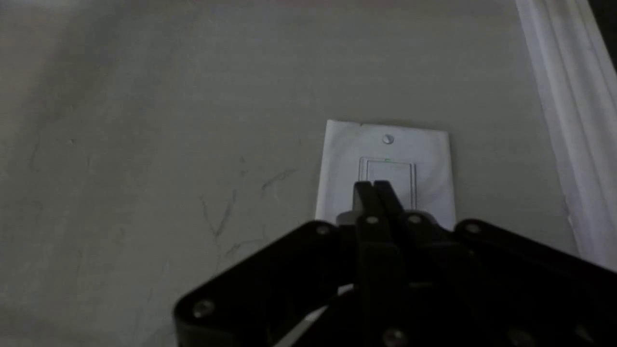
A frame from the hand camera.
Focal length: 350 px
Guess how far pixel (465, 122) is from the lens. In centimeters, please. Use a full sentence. Looking through the camera, pixel (465, 122) is about 23.3 centimeters away.
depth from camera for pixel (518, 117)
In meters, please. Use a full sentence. Pixel (518, 117) appears at a camera distance of 0.234 meters.
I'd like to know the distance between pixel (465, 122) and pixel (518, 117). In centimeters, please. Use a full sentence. Pixel (465, 122) and pixel (518, 117) are 3.6 centimeters apart.
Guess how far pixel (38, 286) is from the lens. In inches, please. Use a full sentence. From where the picture was taken, pixel (38, 286) is about 7.6 inches away.
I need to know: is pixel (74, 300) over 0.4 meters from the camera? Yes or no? no
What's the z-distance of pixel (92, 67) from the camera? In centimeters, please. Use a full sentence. In this image, the depth of pixel (92, 67) is roughly 25.8 centimeters.
